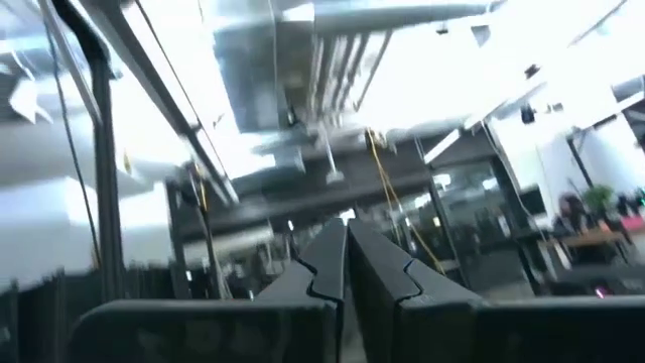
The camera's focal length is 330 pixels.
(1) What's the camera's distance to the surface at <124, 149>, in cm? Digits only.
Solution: 322.7
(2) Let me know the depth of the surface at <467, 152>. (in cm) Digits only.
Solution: 443.7
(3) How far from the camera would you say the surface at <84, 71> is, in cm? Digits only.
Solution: 84.7
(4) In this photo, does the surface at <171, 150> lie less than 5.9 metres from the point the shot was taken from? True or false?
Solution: True.
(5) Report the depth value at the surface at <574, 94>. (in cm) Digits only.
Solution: 366.6
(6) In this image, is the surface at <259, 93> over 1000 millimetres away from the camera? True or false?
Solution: True.
